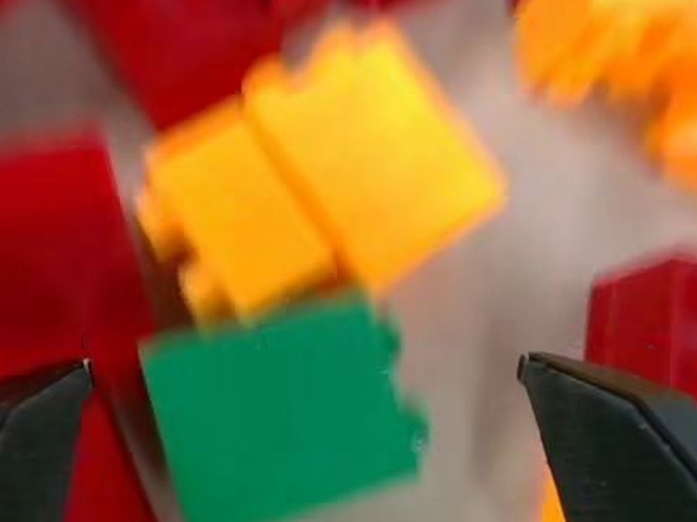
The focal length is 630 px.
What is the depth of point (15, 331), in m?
0.104
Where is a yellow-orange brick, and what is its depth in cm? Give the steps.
Pixel: (387, 171)
Edge pixels: (309, 63), (440, 248)
Size in the image = sqrt((440 - 309)^2 + (248 - 63)^2) = 227 px
Actual size: about 3.9 cm
Depth = focal length * actual size / size in the image = 630 * 3.9 / 227 = 10.8 cm
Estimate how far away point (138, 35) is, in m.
0.117
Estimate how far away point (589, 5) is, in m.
0.114
